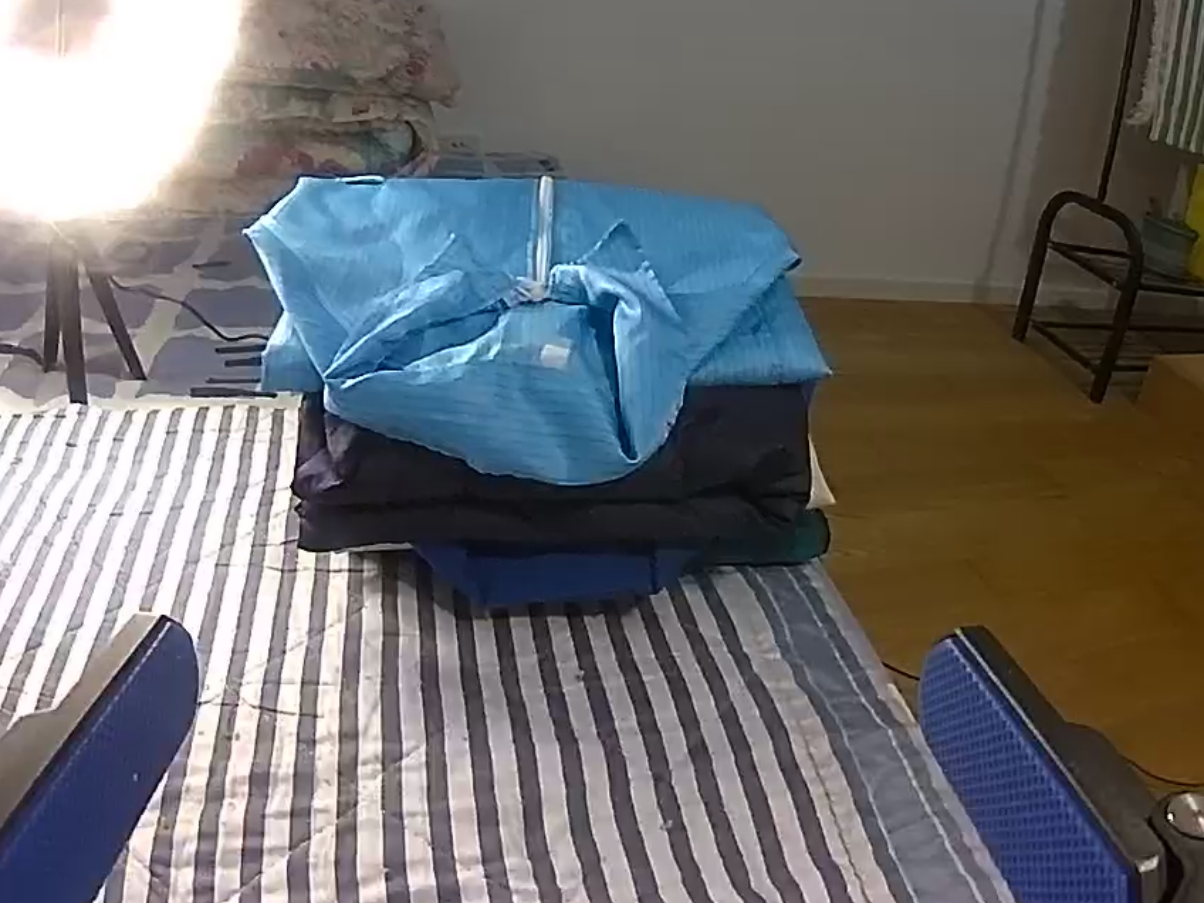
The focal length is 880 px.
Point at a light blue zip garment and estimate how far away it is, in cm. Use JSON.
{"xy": [533, 330], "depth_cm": 42.0}
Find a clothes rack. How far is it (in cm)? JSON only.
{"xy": [1132, 271], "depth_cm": 148.4}
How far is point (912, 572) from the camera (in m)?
1.077
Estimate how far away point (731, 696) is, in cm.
46.1
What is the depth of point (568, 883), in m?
0.350
